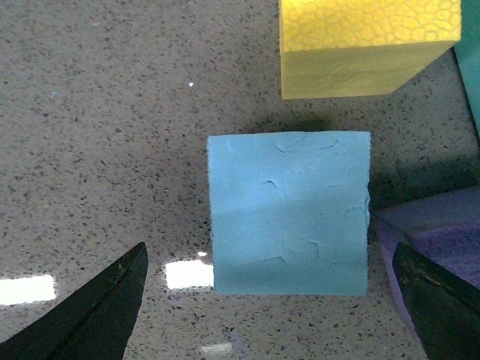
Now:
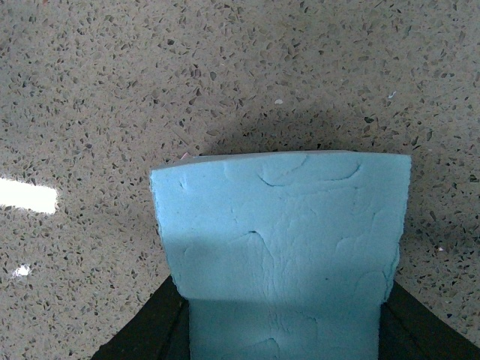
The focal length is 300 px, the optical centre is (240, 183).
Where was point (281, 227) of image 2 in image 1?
moved
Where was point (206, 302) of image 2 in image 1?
moved
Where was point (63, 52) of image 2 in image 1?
out of view
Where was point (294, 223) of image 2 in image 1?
moved
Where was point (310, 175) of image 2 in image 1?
moved
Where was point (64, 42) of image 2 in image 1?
out of view
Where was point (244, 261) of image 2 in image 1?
moved
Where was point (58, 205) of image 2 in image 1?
out of view
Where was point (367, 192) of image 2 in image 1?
moved
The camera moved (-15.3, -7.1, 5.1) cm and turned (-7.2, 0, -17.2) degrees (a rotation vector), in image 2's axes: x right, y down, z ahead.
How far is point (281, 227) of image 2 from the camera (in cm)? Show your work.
Same point in image 1: it moved, so can't triangulate
Depth by eye ≈ 6.7 cm
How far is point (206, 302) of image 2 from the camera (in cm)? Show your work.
Same point in image 1: it moved, so can't triangulate
Depth by eye ≈ 7.2 cm
